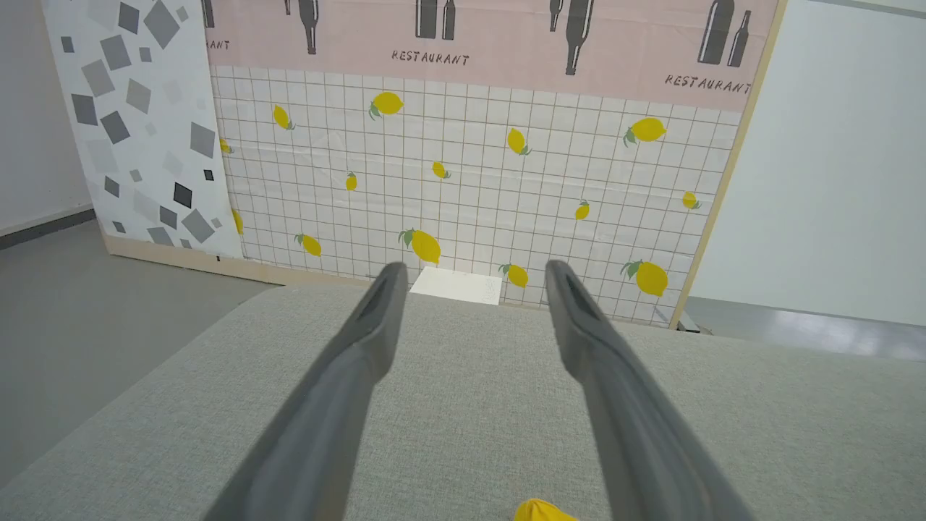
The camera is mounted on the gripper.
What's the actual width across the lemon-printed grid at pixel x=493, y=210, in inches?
18.1 in
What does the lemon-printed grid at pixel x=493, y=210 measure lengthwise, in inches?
48.7 in
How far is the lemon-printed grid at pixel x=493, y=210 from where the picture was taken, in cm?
89.0 cm
